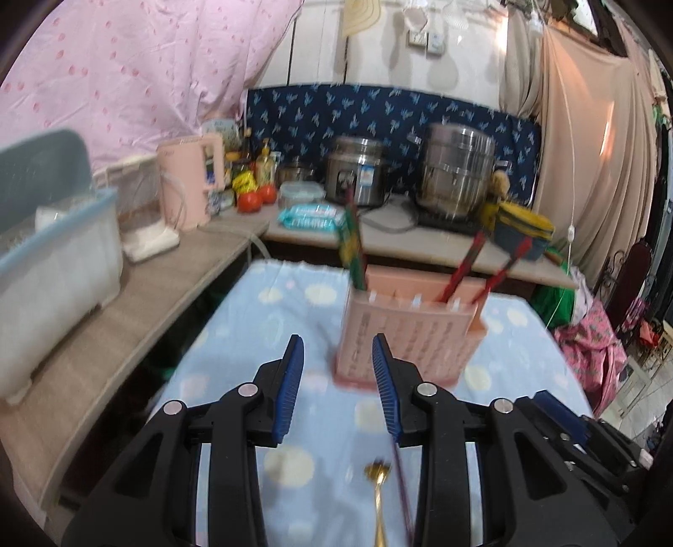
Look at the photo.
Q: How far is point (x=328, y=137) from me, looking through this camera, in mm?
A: approx. 1079 mm
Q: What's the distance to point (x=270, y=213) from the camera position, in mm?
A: approx. 821 mm
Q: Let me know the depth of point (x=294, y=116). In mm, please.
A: approx. 1043 mm
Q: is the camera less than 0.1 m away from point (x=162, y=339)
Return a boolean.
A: false
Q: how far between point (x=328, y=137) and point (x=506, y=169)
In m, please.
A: approx. 0.85 m
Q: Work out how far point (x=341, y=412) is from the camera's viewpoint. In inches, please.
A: approx. 11 in
